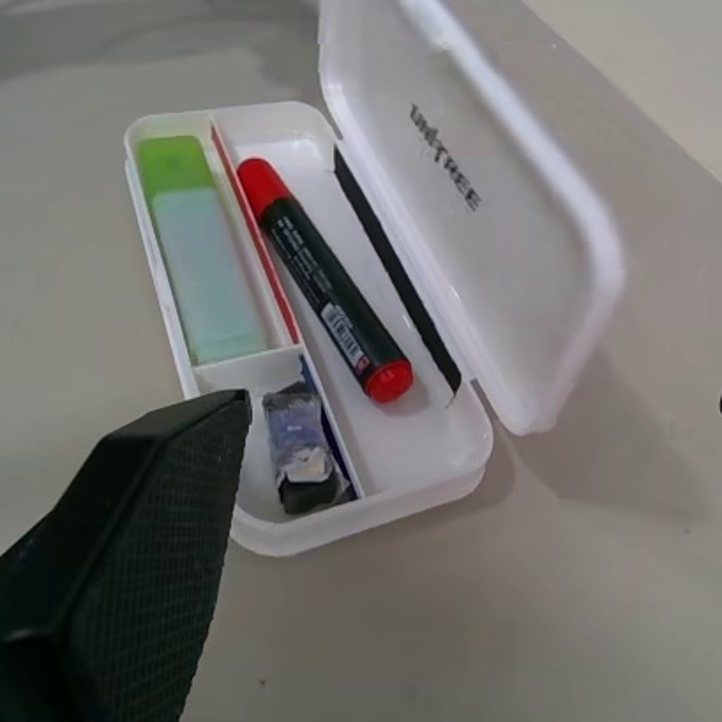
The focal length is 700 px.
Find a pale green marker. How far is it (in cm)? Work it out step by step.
Position in the image: (218, 309)
Opposite edges: (163, 256), (233, 236)
Size in the image = √((233 - 163)² + (256 - 236)²) = 73 px
Actual size ≈ 2.7 cm
Depth = focal length × actual size / size in the image = 700 × 2.7 / 73 = 25.9 cm
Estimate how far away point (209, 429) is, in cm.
8.6
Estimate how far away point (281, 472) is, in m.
0.213
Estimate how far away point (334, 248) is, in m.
0.295
